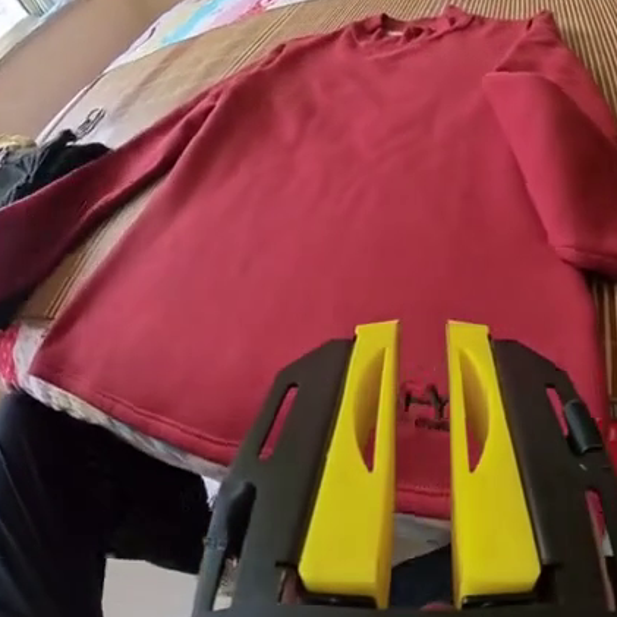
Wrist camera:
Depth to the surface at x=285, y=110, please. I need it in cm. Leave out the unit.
51.0
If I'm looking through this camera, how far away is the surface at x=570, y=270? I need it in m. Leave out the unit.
0.245
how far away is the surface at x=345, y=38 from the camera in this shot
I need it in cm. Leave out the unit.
59.3
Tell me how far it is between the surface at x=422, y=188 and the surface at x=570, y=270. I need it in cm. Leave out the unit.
14.9
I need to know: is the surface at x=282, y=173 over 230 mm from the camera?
yes
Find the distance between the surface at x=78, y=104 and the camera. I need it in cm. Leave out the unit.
114.5
